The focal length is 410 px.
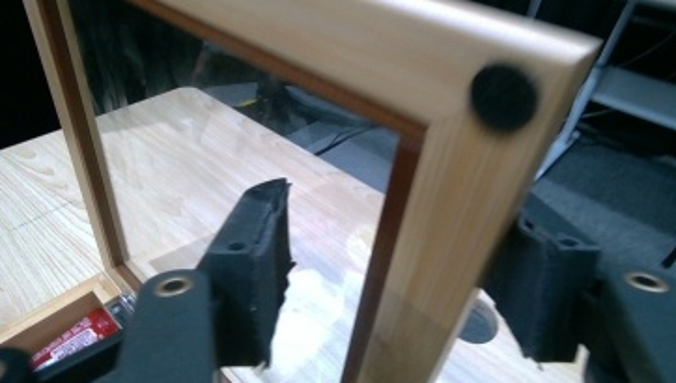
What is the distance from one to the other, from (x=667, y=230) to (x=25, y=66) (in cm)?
205.9

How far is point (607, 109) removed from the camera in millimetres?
1732

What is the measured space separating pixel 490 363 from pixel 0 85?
1311 millimetres

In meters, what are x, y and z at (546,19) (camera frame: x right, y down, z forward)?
(0.898, -0.741, 1.698)

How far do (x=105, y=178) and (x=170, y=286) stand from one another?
8.05 inches

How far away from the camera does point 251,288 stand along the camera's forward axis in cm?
7.2

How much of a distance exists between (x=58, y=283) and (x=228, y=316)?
378 millimetres

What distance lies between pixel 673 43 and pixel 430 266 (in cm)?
185.9

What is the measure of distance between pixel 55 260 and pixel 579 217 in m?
1.517

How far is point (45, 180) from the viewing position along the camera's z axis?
0.470 metres

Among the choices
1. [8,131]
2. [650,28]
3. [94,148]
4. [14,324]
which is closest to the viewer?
[94,148]

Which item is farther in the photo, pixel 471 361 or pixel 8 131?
pixel 8 131

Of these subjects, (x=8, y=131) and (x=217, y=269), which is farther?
(x=8, y=131)

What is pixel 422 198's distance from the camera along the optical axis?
0.238 ft

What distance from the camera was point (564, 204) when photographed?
4.801 feet

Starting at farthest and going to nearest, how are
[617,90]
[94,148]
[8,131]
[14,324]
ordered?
[617,90]
[8,131]
[14,324]
[94,148]

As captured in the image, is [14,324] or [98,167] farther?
[14,324]

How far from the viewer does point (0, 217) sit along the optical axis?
16.63 inches

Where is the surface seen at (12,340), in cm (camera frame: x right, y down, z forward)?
(-19.9, 9.1, 25.4)

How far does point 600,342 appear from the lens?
0.219 ft

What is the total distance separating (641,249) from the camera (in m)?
1.314

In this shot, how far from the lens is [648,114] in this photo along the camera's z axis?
4.876ft

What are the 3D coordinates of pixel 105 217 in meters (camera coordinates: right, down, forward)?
(-0.148, 0.017, 0.261)
